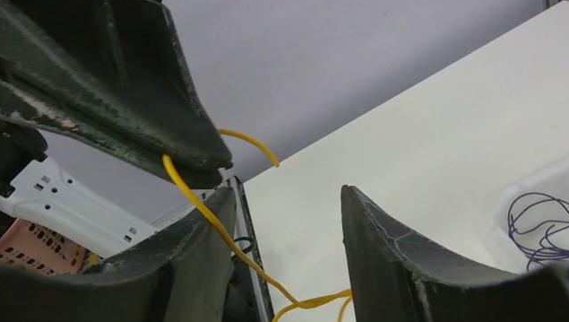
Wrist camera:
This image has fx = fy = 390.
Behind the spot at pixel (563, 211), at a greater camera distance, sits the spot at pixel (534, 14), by 33.9 centimeters.
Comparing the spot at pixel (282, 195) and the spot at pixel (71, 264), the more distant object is the spot at pixel (71, 264).
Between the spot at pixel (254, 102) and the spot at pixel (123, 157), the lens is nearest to the spot at pixel (123, 157).
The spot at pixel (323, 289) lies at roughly 52.2 centimeters from the camera.
